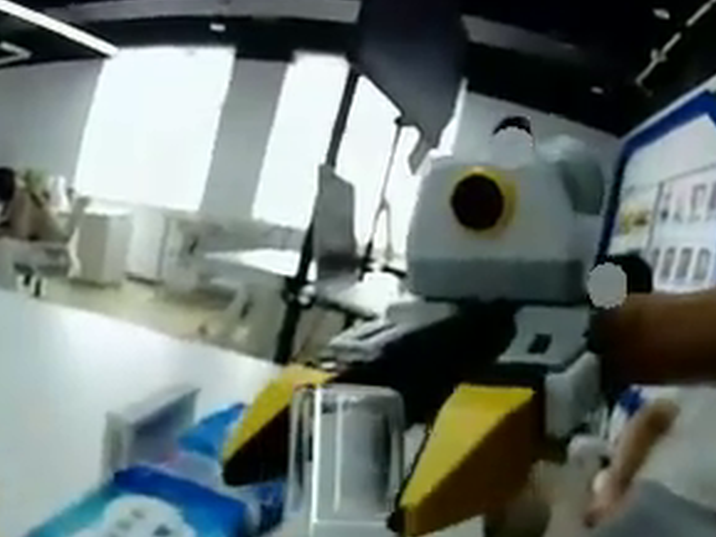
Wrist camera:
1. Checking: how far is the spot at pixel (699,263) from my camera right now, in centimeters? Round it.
220 cm
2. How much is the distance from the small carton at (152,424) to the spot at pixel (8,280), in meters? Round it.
3.00 m
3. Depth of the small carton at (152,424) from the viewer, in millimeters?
417 mm
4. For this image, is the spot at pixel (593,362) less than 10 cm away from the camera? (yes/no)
No
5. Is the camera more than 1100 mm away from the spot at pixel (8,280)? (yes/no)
Yes
